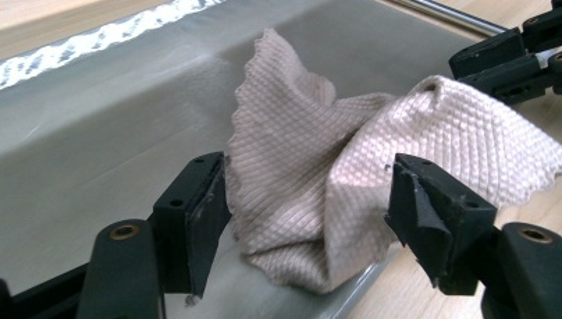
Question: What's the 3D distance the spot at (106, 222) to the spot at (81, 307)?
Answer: about 9.7 centimetres

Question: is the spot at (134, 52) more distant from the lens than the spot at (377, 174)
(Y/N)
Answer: Y

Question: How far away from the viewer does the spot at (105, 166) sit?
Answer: about 15.2 centimetres

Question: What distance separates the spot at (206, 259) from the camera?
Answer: about 8.1 centimetres

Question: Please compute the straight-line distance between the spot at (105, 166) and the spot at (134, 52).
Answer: about 10.2 centimetres

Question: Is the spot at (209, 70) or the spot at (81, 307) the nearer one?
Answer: the spot at (81, 307)

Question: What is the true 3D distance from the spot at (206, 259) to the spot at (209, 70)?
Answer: about 15.7 centimetres

